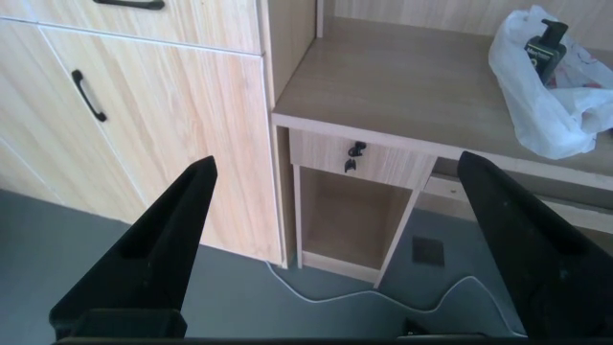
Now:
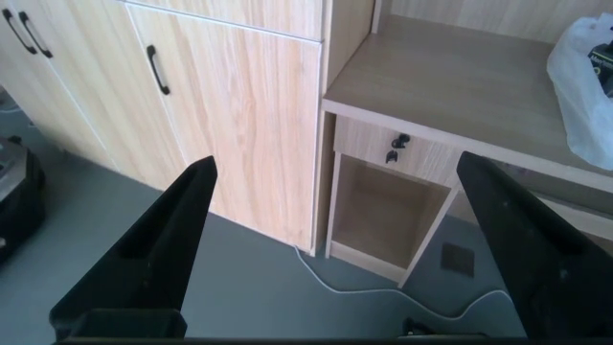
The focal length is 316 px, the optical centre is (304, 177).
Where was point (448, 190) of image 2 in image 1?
[410, 191]
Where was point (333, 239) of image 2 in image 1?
[304, 249]
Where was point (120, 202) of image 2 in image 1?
[70, 238]
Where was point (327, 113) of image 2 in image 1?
[278, 127]
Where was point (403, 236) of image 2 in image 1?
[373, 236]
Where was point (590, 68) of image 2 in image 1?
[528, 60]
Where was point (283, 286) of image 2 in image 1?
[257, 304]
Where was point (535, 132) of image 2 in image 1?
[486, 127]
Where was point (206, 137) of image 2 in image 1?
[154, 162]
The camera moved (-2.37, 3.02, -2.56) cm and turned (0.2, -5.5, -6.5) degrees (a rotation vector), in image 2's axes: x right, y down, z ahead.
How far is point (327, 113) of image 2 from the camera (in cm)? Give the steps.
In image 1: (278, 127)
Lens distortion: small
Corrected for the turn = (278, 127) rotated by (-0.2, 5.5, 6.5) degrees = (314, 127)
Parallax in y = 127 - 113 = 14 px
Pixels from centre = 127 - 177 = -50 px
Depth = (focal length * move down - pixels from centre * move ahead) / parallax = (316 * 3.02 - (-50) * (-2.56)) / 14 = (954.32 - 128) / 14 = 826.32 / 14 = 59.0 cm
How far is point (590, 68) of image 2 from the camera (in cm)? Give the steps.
In image 1: (528, 60)
Lens distortion: small
Corrected for the turn = (528, 60) rotated by (-0.2, 5.5, 6.5) degrees = (590, 82)
Parallax in y = 82 - 68 = 14 px
Pixels from centre = 82 - 177 = -95 px
Depth = (focal length * move down - pixels from centre * move ahead) / parallax = (316 * 3.02 - (-95) * (-2.56)) / 14 = (954.32 - 243.2) / 14 = 711.12 / 14 = 50.8 cm
